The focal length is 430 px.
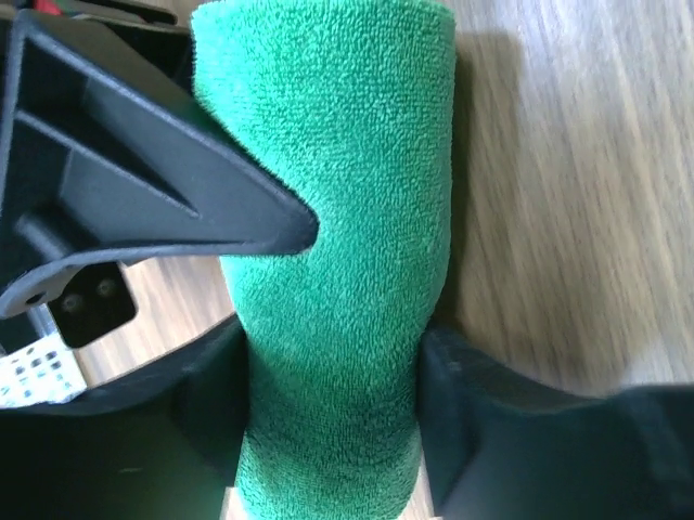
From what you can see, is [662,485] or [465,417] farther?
[465,417]

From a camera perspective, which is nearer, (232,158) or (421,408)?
(232,158)

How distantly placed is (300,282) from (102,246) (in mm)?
64

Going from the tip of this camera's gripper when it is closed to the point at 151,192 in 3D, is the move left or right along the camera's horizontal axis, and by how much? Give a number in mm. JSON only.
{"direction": "left", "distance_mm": 47}

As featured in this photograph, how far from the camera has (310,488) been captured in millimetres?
124

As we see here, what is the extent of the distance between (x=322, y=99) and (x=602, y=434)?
8.0 centimetres

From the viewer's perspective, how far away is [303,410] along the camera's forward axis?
117mm

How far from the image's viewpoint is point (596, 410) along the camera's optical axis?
4.0 cm

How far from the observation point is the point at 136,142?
0.356ft

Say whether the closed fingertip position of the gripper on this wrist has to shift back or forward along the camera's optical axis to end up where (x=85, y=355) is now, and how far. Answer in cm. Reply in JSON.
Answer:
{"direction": "forward", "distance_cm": 24.4}

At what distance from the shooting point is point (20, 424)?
0.043m

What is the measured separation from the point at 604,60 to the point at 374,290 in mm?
75

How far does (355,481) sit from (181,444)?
63 millimetres

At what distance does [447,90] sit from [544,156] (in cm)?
3.2

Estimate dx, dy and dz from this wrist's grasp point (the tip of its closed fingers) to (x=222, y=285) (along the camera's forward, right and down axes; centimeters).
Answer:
(7.1, -6.0, -0.6)

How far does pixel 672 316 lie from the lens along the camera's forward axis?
10.4 cm

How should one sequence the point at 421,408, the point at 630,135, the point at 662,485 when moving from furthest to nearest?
the point at 421,408 → the point at 630,135 → the point at 662,485

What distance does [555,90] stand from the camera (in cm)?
10.4

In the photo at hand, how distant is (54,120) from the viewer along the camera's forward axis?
10.7 cm

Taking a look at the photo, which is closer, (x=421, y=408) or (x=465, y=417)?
(x=465, y=417)

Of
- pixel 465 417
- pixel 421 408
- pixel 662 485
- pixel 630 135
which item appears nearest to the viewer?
pixel 662 485

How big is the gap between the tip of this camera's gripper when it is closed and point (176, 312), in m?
0.152

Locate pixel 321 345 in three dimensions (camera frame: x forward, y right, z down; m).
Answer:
(0.110, -0.007, 0.020)

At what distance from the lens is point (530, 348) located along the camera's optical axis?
0.129m

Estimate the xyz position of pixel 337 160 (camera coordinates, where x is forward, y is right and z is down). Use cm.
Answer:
(9.7, -0.3, -2.4)

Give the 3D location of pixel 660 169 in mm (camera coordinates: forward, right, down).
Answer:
(96, 71, -22)

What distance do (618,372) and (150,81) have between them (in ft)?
0.477
